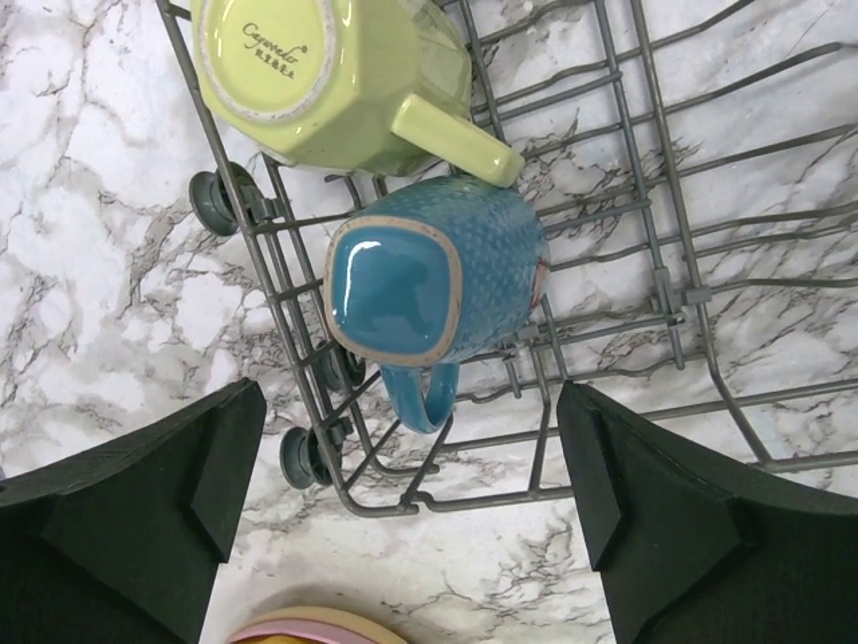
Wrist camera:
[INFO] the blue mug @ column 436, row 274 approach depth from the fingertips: 40 mm.
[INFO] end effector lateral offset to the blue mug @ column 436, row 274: Right 8 mm.
